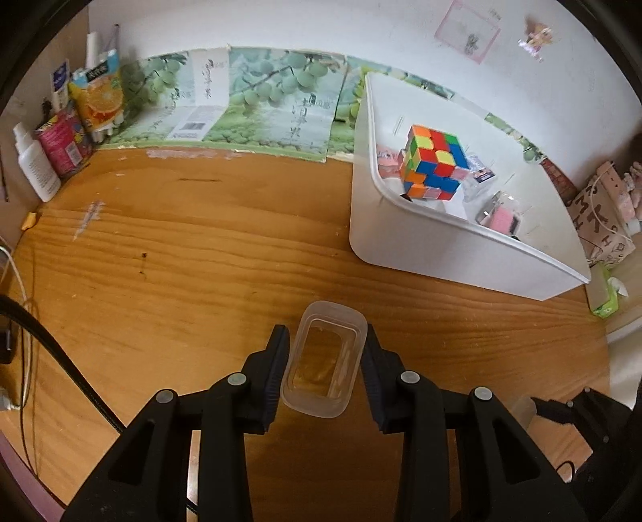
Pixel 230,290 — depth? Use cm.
The depth of pixel 230,290 is 17.7 cm.

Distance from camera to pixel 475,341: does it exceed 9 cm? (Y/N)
Y.

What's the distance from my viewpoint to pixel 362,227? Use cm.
From the lens, pixel 362,227 is about 17.4 cm away.

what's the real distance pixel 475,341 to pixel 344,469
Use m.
Taking depth into account, pixel 475,341 and pixel 344,469 are 0.161 m apart.

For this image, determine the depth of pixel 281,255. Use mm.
In this image, the depth of pixel 281,255 is roughly 197 mm.

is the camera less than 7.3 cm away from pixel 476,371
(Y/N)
N.

